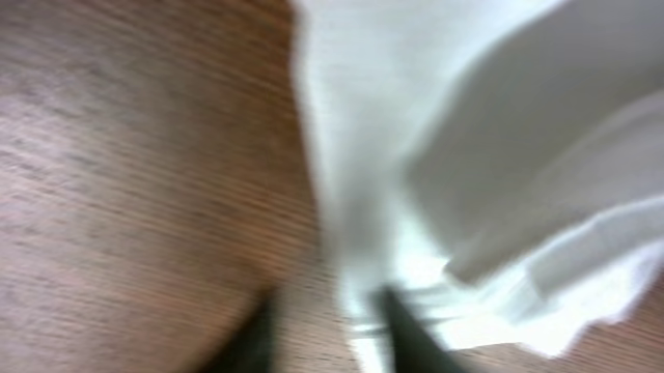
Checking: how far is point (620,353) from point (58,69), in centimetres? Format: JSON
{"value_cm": 18}
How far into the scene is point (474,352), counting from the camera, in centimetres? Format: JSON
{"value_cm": 11}
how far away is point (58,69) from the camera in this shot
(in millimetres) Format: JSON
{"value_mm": 64}
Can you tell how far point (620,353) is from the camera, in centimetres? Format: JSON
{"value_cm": 12}
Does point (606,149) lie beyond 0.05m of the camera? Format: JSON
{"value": true}
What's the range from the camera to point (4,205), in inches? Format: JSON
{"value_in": 3}
